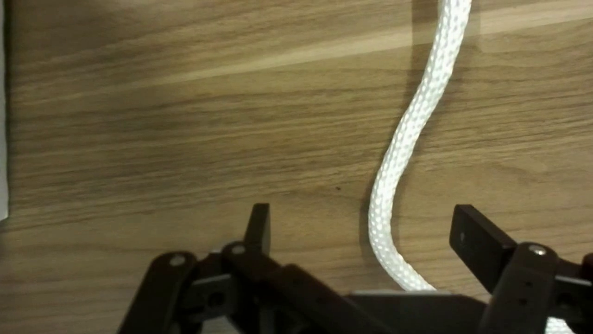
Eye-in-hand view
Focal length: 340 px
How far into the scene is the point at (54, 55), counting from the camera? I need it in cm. 19.4 centimeters
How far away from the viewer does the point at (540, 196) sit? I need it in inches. 8.4 inches
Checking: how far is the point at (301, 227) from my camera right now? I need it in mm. 217 millimeters
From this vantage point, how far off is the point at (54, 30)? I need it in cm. 19.1 centimeters
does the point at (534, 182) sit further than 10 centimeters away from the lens yes
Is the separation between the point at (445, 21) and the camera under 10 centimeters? no
